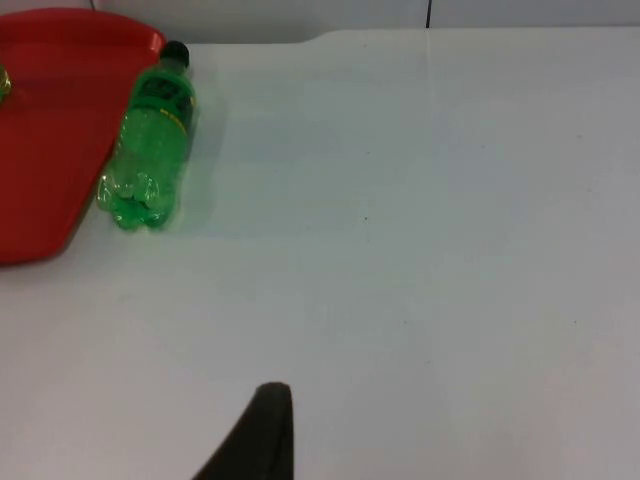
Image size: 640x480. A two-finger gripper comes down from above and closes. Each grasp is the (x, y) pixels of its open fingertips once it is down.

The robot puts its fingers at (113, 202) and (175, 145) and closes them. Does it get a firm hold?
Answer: No

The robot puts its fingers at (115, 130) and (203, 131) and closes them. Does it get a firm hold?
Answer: Yes

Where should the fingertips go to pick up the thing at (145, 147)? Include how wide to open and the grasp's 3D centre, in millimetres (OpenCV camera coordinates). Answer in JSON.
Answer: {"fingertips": [[107, 140], [201, 145]], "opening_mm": 88, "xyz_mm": [-151, -105, 563]}

